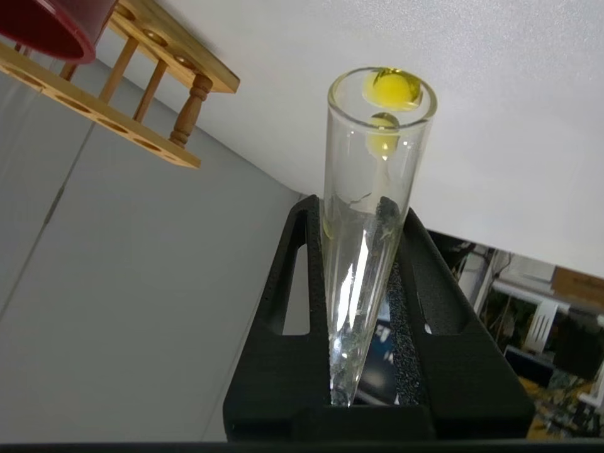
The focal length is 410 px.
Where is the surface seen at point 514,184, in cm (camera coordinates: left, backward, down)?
(-17.4, -32.5, -3.4)

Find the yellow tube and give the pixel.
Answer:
(369,214)

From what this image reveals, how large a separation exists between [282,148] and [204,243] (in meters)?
0.239

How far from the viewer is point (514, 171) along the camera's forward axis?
0.989ft

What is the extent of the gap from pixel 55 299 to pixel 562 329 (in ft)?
10.694

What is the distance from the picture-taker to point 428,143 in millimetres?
318

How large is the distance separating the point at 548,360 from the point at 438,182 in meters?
3.108

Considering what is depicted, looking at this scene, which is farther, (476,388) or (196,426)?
(196,426)

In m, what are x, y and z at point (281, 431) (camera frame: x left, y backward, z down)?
(0.003, -0.068, 0.034)

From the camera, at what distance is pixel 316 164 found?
1.723 ft

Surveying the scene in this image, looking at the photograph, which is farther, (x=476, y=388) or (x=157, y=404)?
(x=157, y=404)

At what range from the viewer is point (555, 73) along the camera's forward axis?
18.3 cm

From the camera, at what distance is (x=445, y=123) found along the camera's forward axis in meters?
0.275

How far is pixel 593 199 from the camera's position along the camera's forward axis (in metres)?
0.291

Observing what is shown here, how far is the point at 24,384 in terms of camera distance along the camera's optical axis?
0.512 meters

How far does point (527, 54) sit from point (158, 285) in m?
0.570

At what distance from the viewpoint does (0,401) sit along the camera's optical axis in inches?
19.56

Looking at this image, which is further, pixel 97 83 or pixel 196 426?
pixel 196 426
